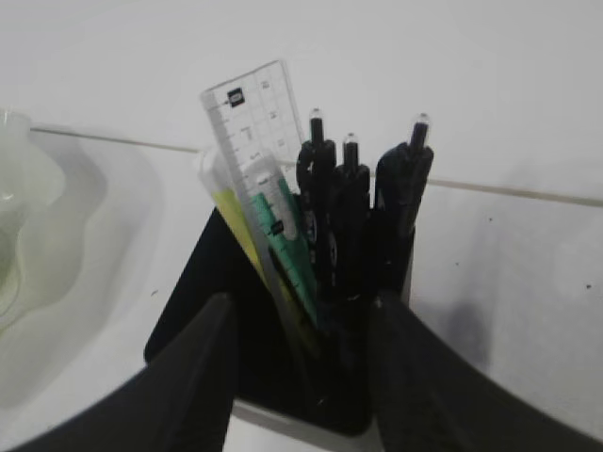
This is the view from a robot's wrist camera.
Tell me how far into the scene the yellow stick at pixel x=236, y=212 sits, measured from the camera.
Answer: Approximately 164 millimetres.
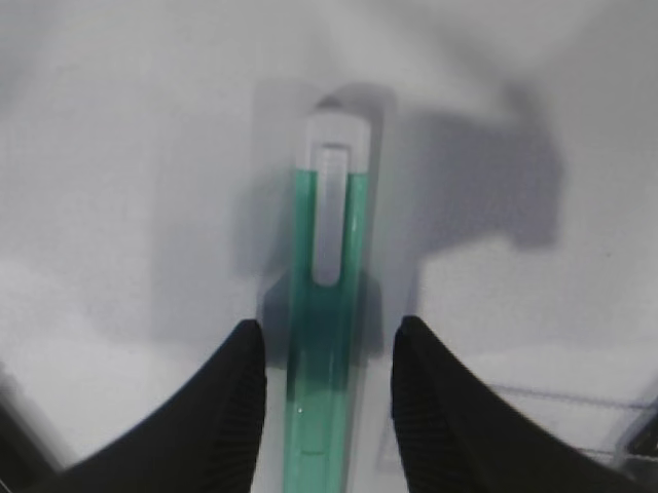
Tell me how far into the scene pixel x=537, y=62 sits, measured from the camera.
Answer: Approximately 108 millimetres.
